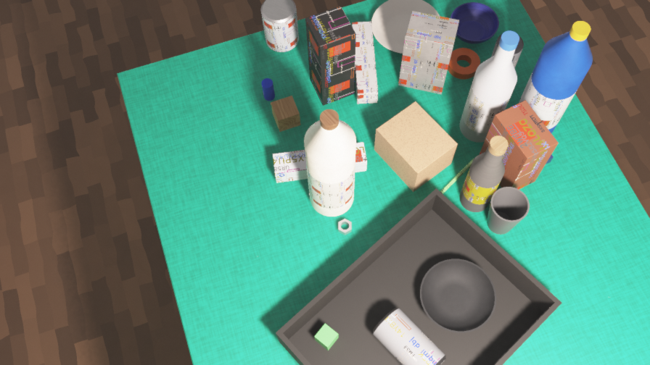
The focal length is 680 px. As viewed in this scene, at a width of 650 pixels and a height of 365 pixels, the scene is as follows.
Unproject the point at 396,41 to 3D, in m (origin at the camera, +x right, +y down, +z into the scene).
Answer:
(0.158, -0.313, 1.510)

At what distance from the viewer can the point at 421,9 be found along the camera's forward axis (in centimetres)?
153.5

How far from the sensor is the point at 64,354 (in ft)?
7.04

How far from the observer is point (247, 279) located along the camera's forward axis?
50.86 inches

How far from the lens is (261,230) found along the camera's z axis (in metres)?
1.33

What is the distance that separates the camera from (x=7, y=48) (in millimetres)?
2648

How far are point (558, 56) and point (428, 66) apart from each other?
0.28 m

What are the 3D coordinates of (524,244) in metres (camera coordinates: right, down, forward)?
(0.383, 0.119, 1.309)

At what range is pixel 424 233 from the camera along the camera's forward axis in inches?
51.96

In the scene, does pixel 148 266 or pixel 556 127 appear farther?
pixel 148 266

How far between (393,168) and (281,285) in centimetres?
32.5

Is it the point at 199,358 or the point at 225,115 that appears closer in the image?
the point at 199,358

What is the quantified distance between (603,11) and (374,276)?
189.7 centimetres

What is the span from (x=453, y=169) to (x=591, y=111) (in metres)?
1.32

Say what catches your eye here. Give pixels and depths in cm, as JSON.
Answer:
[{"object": "bowl", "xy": [458, 295], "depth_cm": 126.2}, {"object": "block", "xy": [286, 113], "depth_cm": 139.0}, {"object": "box", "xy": [427, 51], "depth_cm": 133.5}, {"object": "bottle", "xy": [558, 74], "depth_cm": 119.6}]

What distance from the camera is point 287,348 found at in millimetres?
1193

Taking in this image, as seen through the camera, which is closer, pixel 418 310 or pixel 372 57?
pixel 418 310

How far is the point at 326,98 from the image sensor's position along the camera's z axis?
1.43 metres
